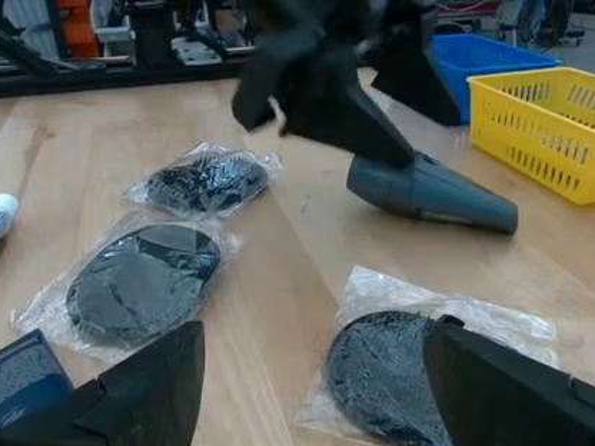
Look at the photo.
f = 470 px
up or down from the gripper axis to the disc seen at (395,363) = down
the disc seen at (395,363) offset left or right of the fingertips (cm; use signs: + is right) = 4.6
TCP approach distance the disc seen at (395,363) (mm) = 82
